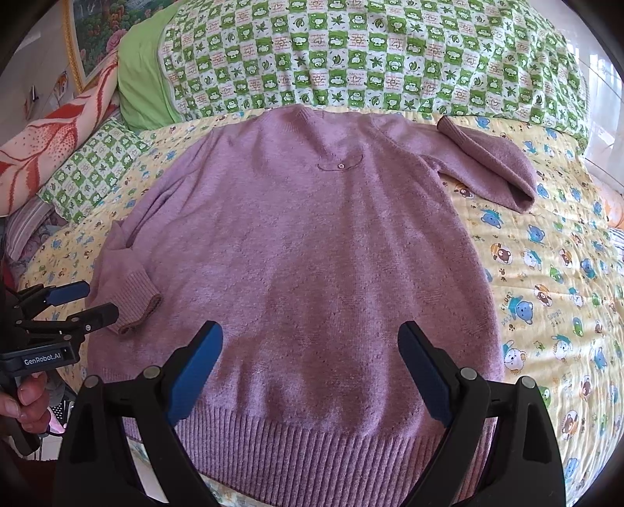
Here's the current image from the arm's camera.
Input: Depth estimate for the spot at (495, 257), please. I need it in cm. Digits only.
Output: 21.3
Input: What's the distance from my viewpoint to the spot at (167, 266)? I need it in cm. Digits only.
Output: 25.6
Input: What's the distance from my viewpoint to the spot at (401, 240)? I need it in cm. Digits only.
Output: 24.7
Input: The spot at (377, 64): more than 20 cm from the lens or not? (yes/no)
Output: Yes
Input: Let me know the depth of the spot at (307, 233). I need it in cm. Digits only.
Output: 27.5
